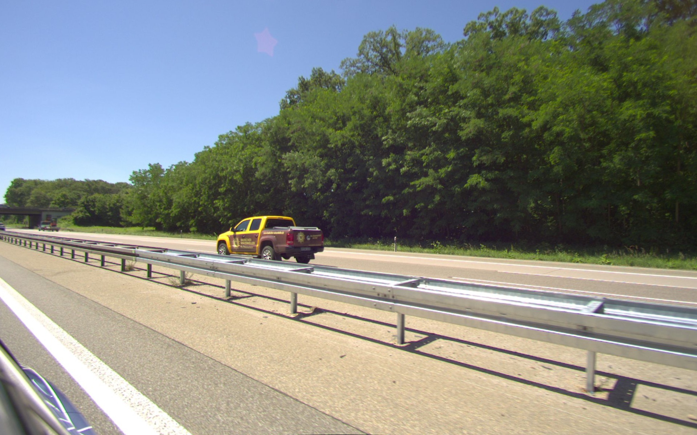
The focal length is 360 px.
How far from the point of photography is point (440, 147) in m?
26.7

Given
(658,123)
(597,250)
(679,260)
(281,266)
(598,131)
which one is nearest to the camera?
(281,266)

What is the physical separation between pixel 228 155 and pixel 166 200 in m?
19.5

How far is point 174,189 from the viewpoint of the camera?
223ft

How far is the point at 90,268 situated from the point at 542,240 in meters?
27.6

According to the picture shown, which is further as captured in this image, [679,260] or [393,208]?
[393,208]

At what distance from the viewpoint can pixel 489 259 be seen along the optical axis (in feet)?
66.4

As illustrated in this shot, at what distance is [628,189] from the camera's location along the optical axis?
71.9 feet

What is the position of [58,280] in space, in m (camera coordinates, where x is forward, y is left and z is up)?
(9.18, 7.20, -1.58)

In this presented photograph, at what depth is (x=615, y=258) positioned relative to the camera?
1960 centimetres

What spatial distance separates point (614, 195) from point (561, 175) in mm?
3293

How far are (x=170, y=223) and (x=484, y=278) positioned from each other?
6396cm

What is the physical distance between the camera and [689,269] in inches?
641

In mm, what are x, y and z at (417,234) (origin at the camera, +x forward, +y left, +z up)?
(30833, -6307, -1490)

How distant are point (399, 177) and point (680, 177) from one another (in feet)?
61.2

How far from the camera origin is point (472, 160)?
26129 mm

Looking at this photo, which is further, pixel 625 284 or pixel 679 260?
pixel 679 260

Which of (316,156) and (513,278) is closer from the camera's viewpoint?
(513,278)

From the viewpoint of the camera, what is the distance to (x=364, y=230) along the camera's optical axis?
1092 centimetres

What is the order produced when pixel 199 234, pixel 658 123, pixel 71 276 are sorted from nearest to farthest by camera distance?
pixel 71 276 < pixel 658 123 < pixel 199 234

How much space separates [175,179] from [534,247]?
57303mm

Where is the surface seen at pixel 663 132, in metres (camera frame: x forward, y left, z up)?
(19.62, -17.33, 4.41)

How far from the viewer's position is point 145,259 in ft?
29.5
